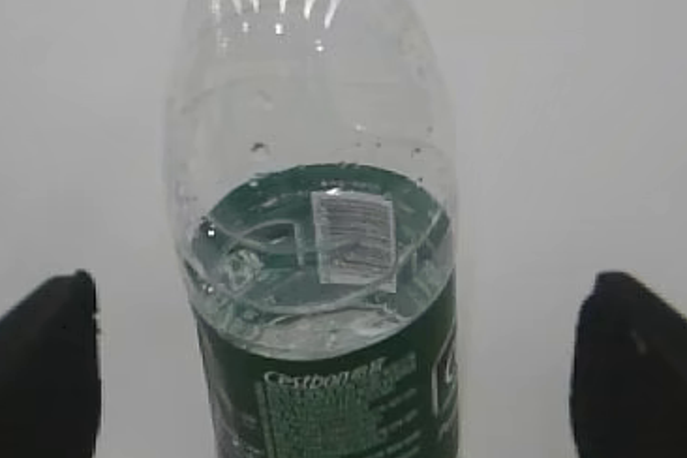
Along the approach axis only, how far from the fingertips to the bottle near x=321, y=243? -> Still 52mm.
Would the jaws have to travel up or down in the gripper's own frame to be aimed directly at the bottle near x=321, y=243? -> Go down.
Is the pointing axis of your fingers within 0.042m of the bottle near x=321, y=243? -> Yes
